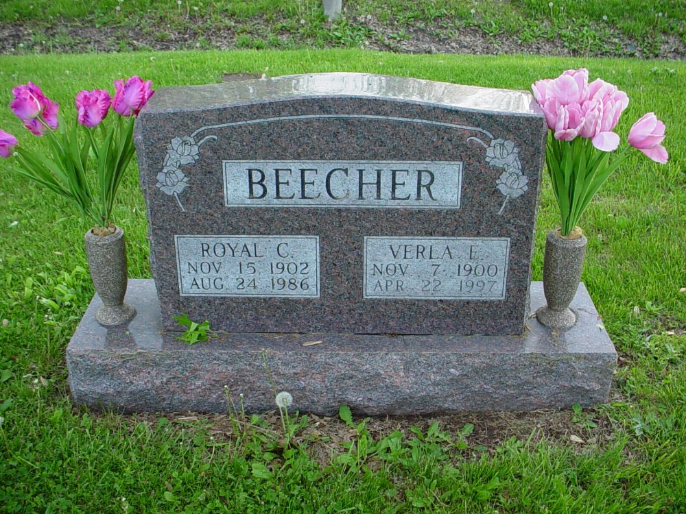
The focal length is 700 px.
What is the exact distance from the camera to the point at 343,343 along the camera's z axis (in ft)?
9.95

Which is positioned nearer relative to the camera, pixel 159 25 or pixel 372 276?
pixel 372 276

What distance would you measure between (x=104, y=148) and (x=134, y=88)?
11.1 inches

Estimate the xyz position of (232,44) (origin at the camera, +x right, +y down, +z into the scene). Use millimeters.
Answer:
(-1311, -2528, 8344)

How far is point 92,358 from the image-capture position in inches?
118

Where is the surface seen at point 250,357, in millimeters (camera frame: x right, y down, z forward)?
(-393, 428, 2988)

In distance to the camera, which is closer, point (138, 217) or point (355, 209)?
point (355, 209)

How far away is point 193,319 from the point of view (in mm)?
3092

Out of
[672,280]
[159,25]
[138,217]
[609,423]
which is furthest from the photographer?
[159,25]

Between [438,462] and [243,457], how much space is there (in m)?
0.78

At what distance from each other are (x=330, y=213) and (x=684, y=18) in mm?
7542

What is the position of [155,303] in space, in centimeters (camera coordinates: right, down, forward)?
(-90, 22, 336)

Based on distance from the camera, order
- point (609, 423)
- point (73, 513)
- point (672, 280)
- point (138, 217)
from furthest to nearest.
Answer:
point (138, 217) → point (672, 280) → point (609, 423) → point (73, 513)

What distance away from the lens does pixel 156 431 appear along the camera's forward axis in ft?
9.72

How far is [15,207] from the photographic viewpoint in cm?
487

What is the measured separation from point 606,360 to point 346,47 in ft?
19.5

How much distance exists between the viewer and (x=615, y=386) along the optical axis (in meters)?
3.25

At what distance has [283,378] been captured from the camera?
119 inches

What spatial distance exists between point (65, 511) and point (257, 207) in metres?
1.35

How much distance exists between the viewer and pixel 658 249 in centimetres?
421

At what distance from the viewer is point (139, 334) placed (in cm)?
309

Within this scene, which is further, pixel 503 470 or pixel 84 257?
pixel 84 257

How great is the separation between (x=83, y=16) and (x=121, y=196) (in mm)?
5297
